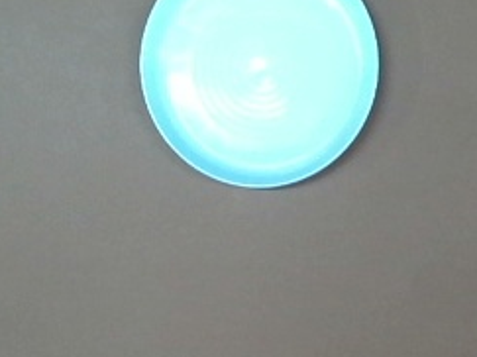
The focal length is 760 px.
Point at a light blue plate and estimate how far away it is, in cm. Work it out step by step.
Position in the image: (260, 51)
Edges: (140, 64), (377, 64)
Span in pixels = 377 − 140 = 237 px
True span ≈ 18.6 cm
Distance from the camera = focal length × true span / span in pixels = 760 × 18.6 / 237 = 59.6 cm
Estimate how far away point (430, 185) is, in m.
0.61
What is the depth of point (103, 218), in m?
0.63
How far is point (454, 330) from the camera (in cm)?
62.6
